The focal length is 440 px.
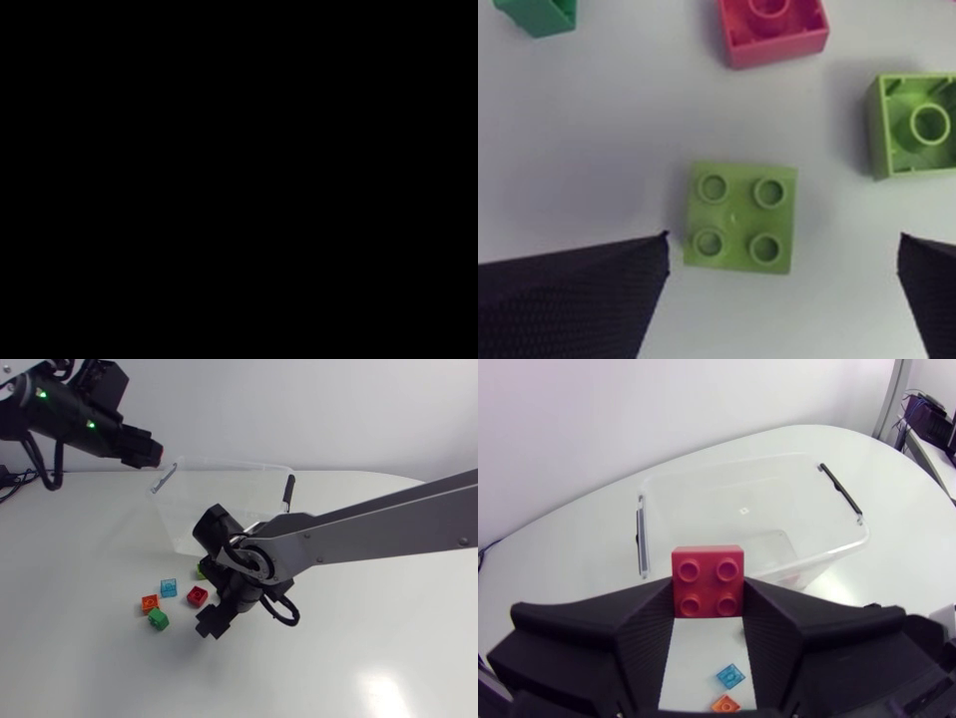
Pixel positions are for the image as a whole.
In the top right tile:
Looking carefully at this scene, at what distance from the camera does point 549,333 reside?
0.210ft

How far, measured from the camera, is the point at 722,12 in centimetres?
12.6

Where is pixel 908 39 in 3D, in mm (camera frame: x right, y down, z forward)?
(70, -51, 143)

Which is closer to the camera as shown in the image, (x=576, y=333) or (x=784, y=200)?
(x=576, y=333)

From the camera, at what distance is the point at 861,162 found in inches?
5.58

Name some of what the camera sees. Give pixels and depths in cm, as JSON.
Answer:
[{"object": "pinkish-red brick", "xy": [770, 6], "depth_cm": 13.5}, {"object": "lime brick", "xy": [744, 215], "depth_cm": 12.7}]

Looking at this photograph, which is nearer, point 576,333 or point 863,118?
point 576,333

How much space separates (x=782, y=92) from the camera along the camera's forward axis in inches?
5.76

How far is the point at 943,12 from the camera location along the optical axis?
14.2 cm

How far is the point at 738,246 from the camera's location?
12.6cm

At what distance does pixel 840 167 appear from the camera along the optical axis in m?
0.142

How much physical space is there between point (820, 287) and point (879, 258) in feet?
0.073

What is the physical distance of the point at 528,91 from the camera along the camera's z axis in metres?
0.157

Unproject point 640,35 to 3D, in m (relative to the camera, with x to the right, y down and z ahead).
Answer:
(-0.030, -0.052, 0.154)

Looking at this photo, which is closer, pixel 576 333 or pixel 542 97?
pixel 576 333

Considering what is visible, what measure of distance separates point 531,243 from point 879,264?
4.90 inches

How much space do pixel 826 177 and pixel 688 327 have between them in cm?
6.9

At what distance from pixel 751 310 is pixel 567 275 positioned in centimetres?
8.5
